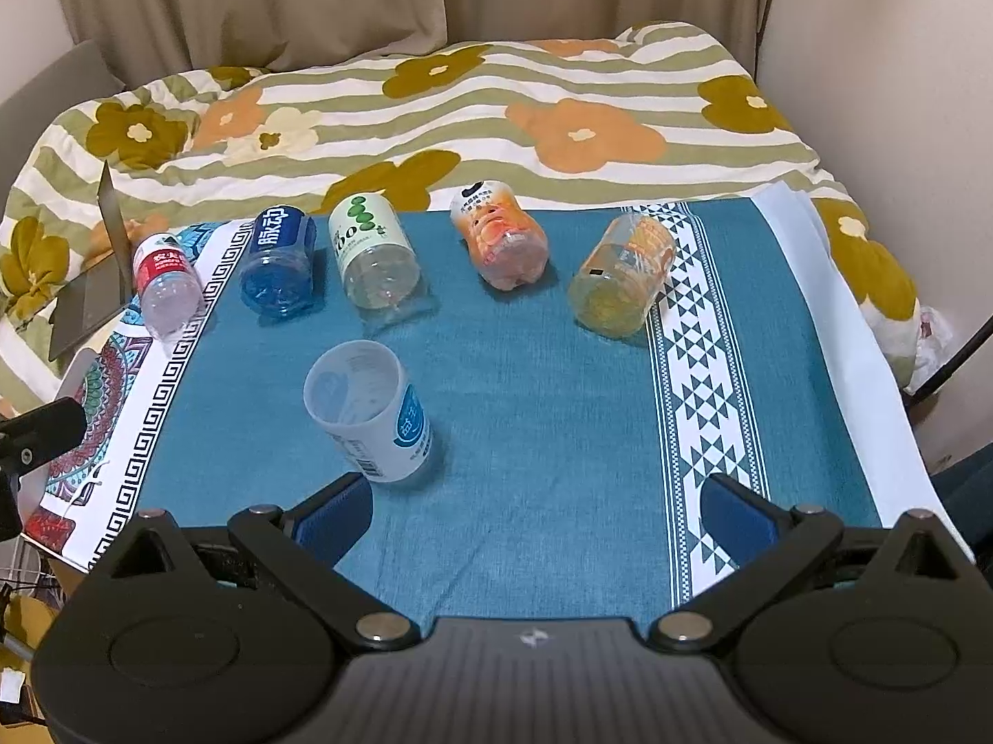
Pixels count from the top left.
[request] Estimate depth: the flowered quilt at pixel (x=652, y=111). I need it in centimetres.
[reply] It's roughly 91.7 centimetres from the lens.
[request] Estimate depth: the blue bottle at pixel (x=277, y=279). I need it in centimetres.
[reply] It's roughly 37.1 centimetres from the lens.
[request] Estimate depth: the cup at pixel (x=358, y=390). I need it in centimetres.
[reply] It's roughly 29.0 centimetres from the lens.
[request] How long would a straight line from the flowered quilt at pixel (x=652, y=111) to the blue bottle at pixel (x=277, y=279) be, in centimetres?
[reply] The distance is about 82.0 centimetres.
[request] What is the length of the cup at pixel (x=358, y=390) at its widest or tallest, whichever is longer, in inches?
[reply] About 3.5 inches.
